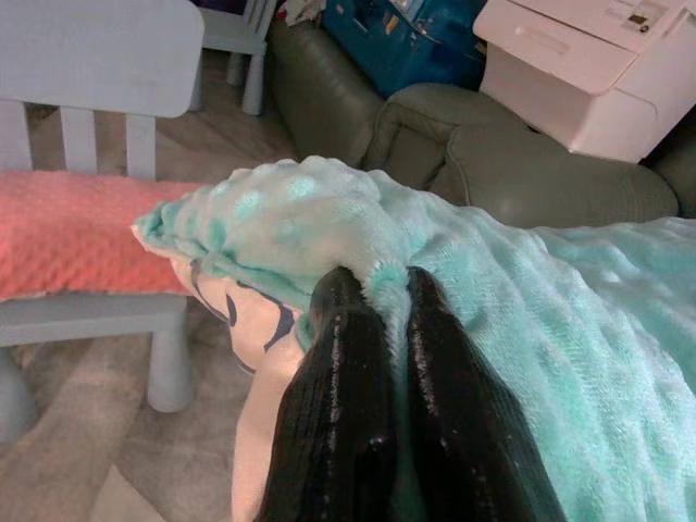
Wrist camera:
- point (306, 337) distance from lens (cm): 11
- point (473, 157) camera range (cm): 81
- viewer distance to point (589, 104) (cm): 84
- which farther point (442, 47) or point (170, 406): point (442, 47)
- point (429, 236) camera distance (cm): 13
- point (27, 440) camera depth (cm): 76
